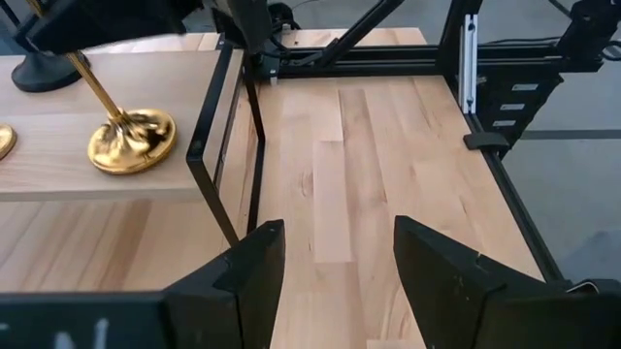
How far is pixel column 12, row 157 from where the picture was taken? Roughly is fine. Don't use digits.
Twenty-five centimetres
Work out which of pixel column 3, row 149 and pixel column 602, row 160 is closer to the camera.
Pixel column 3, row 149
For pixel column 586, row 106 and pixel column 354, row 193, which is farther from the camera?
Pixel column 586, row 106
How far from the camera would you say pixel column 394, row 206 is? Roughly is fine. Don't use digits.
Thirty-nine centimetres
What is the depth value of pixel column 326, row 38? Roughly is fine. Don't use digits.
Sixty-six centimetres
Could you tell me how far apart pixel column 354, row 193 and pixel column 3, row 149 really are? Roughly is fine. Don't use digits.
Thirty-four centimetres
